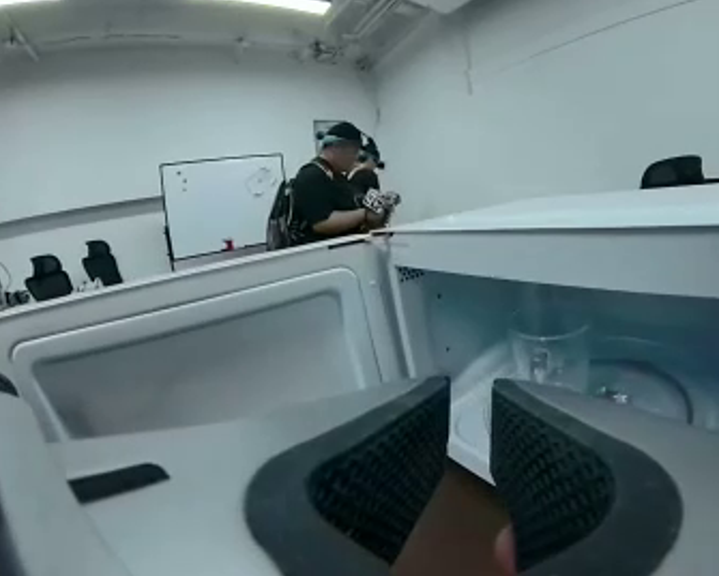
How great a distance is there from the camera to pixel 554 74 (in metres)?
1.788

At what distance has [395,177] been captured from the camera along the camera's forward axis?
4006 millimetres

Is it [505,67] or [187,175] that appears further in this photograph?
[187,175]

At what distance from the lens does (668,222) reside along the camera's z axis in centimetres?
8.8

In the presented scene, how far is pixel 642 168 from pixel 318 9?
2.909m

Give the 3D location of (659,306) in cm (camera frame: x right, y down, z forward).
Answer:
(33.2, 3.6, 26.8)

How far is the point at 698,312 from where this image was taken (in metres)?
0.226

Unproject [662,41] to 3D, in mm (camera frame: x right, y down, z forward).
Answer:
(1745, -1499, 1034)

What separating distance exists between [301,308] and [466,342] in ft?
0.649

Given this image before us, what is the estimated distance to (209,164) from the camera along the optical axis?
311.2 centimetres

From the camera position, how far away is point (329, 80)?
3794 millimetres

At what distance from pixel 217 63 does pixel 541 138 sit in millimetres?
3529

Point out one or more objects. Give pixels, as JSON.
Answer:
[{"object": "clear glass cup", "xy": [550, 349]}]

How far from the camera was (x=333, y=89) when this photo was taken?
3.850 meters

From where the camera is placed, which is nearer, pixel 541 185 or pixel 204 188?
pixel 541 185

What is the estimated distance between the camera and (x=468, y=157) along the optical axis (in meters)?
2.820

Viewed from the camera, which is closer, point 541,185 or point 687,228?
point 687,228

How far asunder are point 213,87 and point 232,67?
316 millimetres
